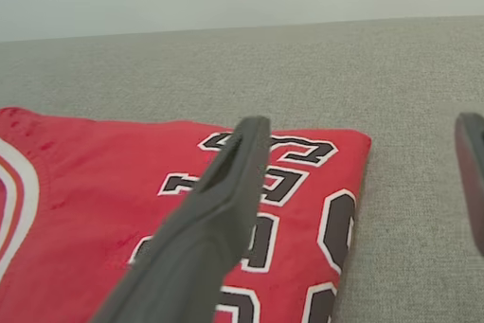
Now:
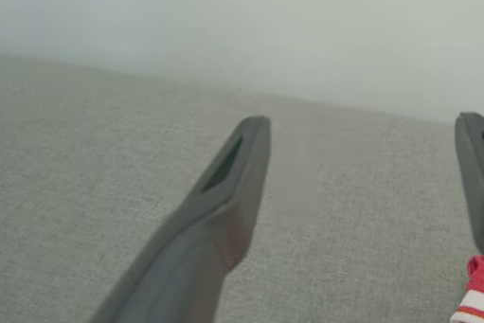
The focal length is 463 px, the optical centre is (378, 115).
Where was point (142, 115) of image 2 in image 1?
[227, 42]
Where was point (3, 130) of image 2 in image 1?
[120, 67]
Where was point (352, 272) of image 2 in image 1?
[440, 97]
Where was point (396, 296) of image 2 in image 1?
[480, 105]
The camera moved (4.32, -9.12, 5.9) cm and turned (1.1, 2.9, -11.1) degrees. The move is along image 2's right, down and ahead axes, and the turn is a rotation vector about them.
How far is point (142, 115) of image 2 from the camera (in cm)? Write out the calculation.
Match in image 1: (227, 42)
Lens distortion: small
With the camera's turn undone = (227, 42) rotated by (-1.1, -2.9, 11.1) degrees = (218, 20)
Shift in y = 20 − 115 = -95 px
Pixels from centre = 20 − 115 = -95 px
Depth = (focal length × move down − pixels from centre × move ahead) / shift = (463 × (-9.12) − (-95) × 5.9) / (-95) = (-4222.56 − (-560.5)) / (-95) = -3662.06 / (-95) = 38.5 cm
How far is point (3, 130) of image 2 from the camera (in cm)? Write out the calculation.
Match in image 1: (120, 67)
Lens distortion: too large to triangulate
Depth ≈ 34.0 cm
